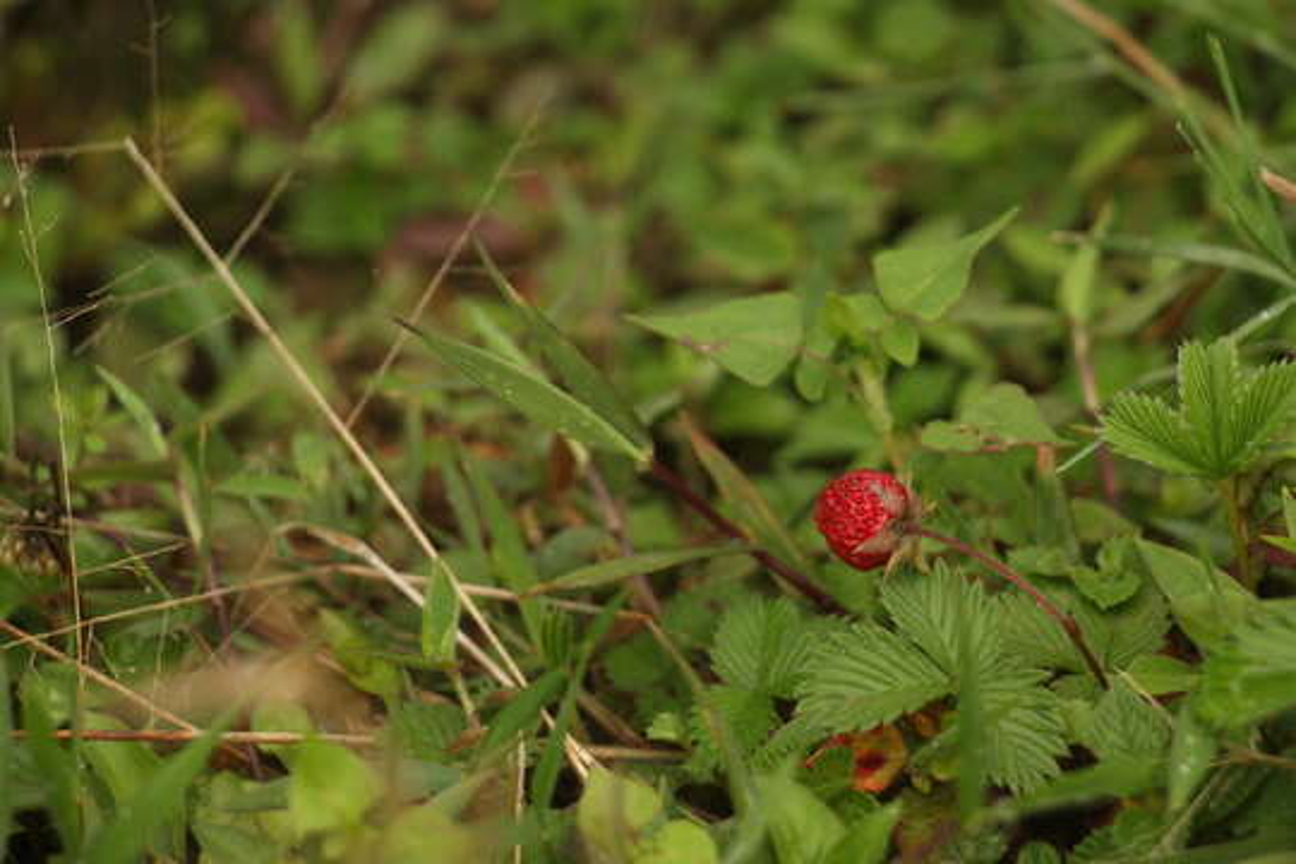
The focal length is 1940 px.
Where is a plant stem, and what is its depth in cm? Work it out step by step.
Location: (1028, 589)
Edge pixels: (913, 526), (1107, 685)
Size in pixels = √((1107 - 913)² + (685 - 526)²) = 251 px
True size ≈ 3.1 cm
Distance = focal length × true size / size in pixels = 1940 × 3.1 / 251 = 24.0 cm
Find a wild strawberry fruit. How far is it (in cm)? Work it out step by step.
Location: (862, 517)
Edge pixels: (850, 565), (872, 471)
Size in pixels = √((872 - 850)² + (565 - 471)²) = 97 px
True size ≈ 1.2 cm
Distance = focal length × true size / size in pixels = 1940 × 1.2 / 97 = 24.0 cm
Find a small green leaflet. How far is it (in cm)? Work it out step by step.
Location: (534, 397)
Edge pixels: (404, 325), (646, 459)
Size in pixels = √((646 - 404)² + (459 - 325)²) = 277 px
True size ≈ 3.7 cm
Distance = focal length × true size / size in pixels = 1940 × 3.7 / 277 = 25.9 cm
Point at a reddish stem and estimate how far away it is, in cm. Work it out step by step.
Location: (740, 534)
Edge pixels: (651, 466), (846, 613)
Size in pixels = √((846 - 651)² + (613 - 466)²) = 244 px
True size ≈ 3.2 cm
Distance = focal length × true size / size in pixels = 1940 × 3.2 / 244 = 25.4 cm
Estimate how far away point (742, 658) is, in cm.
24.5
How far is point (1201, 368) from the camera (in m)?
0.23
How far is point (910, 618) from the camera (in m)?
0.23
